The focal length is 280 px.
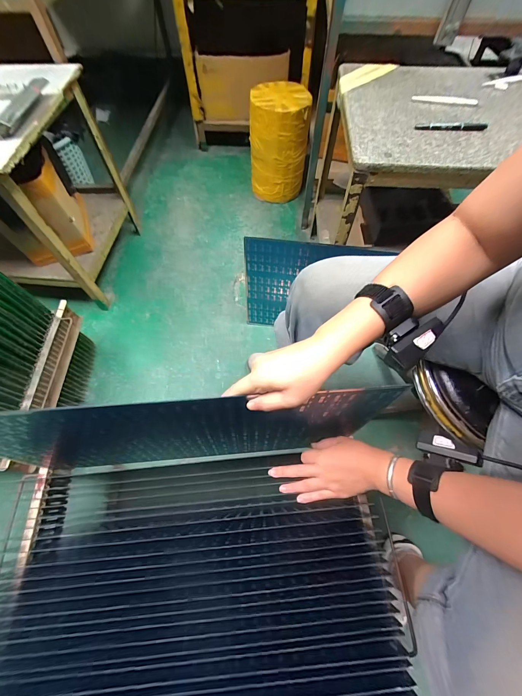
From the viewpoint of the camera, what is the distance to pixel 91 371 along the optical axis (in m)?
0.872

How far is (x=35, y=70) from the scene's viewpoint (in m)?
0.695

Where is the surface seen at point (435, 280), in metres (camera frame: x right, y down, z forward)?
(0.185, -0.072, 0.297)

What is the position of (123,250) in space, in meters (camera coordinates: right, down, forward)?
(-0.529, -0.374, 1.078)

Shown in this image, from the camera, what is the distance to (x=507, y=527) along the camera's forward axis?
0.260m

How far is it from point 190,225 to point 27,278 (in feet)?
1.931

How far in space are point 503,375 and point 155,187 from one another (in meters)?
1.405

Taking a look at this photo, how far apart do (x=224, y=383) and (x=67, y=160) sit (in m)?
1.027

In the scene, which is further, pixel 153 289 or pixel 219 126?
pixel 219 126

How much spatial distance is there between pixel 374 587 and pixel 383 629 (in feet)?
0.181

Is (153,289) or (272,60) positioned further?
(272,60)

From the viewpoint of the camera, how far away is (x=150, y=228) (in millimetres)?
1132

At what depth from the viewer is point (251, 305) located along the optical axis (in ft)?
2.881

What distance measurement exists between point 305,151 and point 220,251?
0.509 metres

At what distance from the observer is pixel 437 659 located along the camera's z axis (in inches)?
13.48

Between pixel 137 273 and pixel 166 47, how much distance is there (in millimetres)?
1217

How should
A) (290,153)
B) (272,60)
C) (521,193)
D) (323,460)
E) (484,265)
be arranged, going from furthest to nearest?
(272,60)
(290,153)
(323,460)
(484,265)
(521,193)

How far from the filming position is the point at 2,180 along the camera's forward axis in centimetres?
56.0

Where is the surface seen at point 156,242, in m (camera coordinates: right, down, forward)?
(-0.410, -0.415, 1.098)

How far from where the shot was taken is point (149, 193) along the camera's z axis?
4.046ft

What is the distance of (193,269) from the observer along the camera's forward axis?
105.0 cm

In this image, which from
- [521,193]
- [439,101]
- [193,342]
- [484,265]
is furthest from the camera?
[193,342]

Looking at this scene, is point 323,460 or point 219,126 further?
point 219,126
